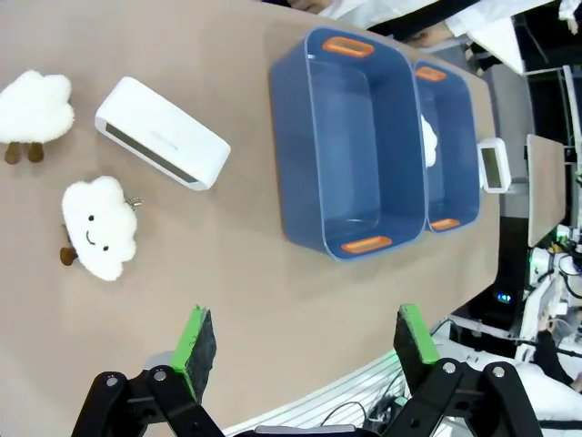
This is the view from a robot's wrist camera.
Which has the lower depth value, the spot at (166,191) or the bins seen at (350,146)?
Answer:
the spot at (166,191)
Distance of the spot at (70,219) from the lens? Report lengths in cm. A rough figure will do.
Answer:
26 centimeters
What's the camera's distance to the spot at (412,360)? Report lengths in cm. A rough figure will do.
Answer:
11 centimeters
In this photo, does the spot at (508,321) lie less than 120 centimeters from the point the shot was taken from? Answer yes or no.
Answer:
no
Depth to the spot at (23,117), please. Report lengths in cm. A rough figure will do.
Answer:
22 centimeters
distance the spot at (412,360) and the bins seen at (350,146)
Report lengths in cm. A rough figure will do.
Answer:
41 centimeters
